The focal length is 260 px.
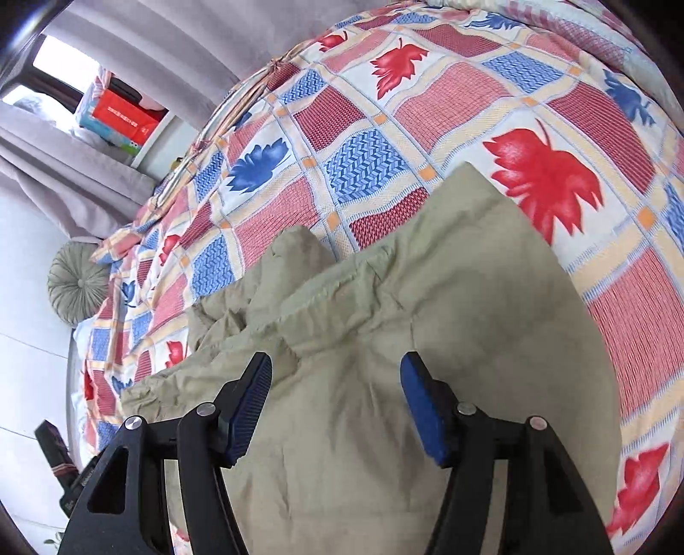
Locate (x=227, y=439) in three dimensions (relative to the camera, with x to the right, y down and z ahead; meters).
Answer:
(-0.032, 0.044, 0.065)

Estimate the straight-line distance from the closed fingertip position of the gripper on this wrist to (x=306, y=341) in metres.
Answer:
0.066

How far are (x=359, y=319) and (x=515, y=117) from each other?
25.8cm

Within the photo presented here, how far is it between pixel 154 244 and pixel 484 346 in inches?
28.15

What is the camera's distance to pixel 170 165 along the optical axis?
843 millimetres

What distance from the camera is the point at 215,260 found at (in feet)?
1.325

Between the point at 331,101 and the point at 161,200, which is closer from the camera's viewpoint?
the point at 331,101

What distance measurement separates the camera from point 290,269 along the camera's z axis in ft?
0.700

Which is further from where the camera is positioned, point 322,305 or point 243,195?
point 243,195

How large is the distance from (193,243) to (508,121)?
50.1cm

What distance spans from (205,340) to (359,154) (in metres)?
0.292

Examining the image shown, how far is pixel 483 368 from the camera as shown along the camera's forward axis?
0.135 meters

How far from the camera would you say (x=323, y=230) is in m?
0.295

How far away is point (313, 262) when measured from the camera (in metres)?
0.219

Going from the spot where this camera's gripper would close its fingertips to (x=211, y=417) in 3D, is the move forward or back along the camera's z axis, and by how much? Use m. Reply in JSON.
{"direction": "back", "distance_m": 0.060}

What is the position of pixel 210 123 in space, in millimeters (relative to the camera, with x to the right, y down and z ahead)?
(-313, -425, 507)

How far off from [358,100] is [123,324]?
803 mm

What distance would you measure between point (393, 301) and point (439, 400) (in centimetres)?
10.2

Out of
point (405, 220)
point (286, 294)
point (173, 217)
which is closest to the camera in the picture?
point (286, 294)

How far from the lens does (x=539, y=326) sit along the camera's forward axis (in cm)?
12.6

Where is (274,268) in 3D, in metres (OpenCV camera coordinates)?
(-0.051, -0.019, 0.218)

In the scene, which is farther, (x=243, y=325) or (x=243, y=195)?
(x=243, y=195)

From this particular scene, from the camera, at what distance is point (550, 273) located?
12.0cm

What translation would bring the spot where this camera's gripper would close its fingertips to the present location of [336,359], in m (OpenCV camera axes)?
(0.000, 0.013, 0.059)

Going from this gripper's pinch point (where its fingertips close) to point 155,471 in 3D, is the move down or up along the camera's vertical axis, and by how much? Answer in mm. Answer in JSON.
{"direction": "down", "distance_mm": 19}

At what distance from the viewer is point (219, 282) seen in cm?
39.0

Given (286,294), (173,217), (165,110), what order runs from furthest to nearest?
(165,110) > (173,217) > (286,294)
